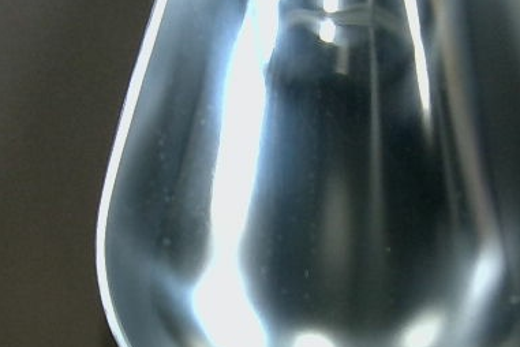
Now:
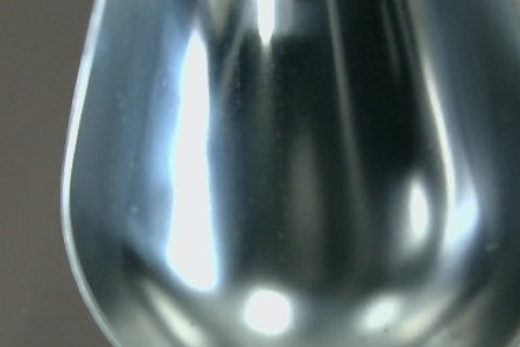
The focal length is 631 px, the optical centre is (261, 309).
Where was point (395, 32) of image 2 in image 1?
moved
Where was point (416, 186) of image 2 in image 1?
moved
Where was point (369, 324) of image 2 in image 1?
moved
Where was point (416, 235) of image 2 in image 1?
moved
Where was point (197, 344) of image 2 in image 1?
moved
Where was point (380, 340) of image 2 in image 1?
moved
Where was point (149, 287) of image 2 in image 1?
moved
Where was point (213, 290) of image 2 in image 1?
moved
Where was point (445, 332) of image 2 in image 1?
moved
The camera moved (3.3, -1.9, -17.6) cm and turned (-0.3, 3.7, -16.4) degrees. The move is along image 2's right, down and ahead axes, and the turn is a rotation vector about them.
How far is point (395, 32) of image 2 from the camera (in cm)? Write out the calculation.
Same point in image 1: it moved, so can't triangulate
Depth by eye ~ 14.6 cm
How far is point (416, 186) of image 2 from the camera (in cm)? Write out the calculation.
Same point in image 1: it moved, so can't triangulate
Depth by eye ~ 14.0 cm
